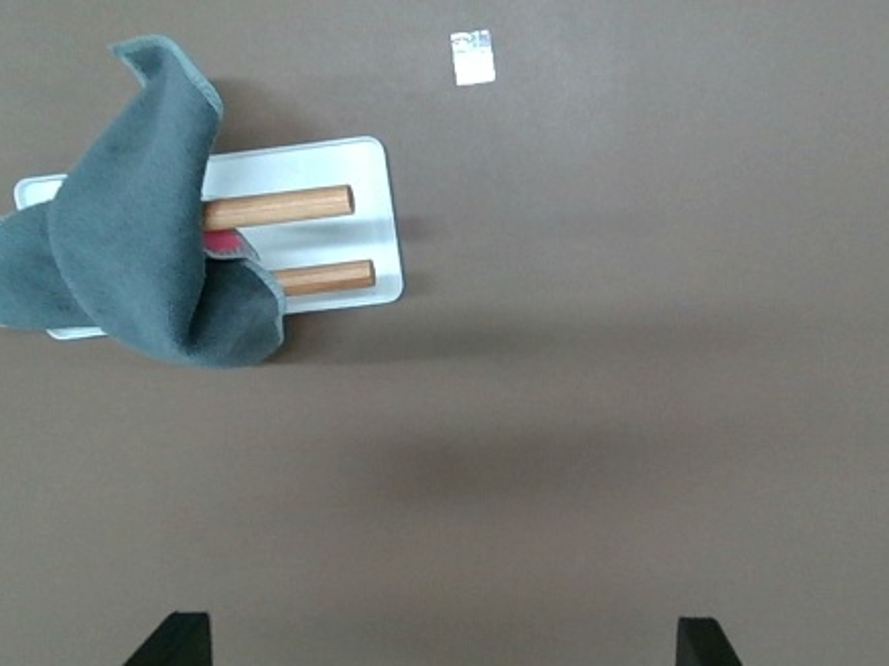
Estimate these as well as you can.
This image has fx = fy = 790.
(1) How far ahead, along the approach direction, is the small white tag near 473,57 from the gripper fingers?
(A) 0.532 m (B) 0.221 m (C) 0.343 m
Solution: (C)
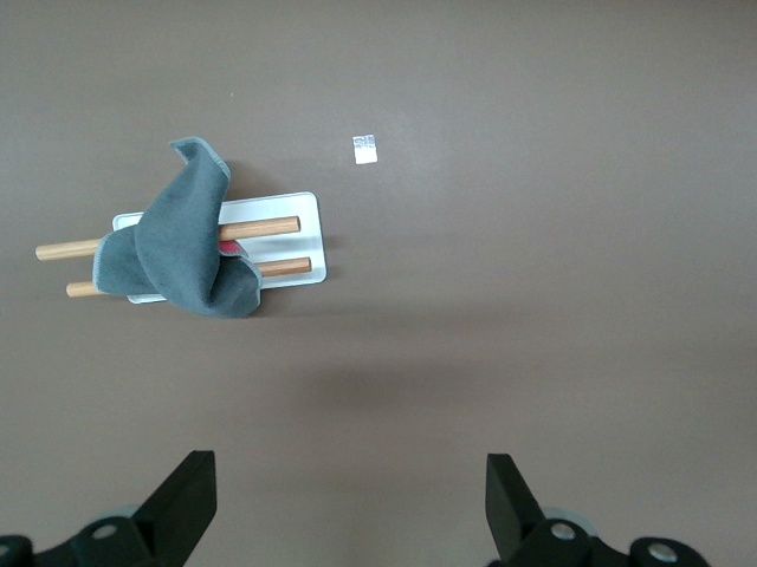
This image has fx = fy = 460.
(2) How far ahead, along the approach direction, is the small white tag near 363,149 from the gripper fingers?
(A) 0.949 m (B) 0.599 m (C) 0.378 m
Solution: (C)
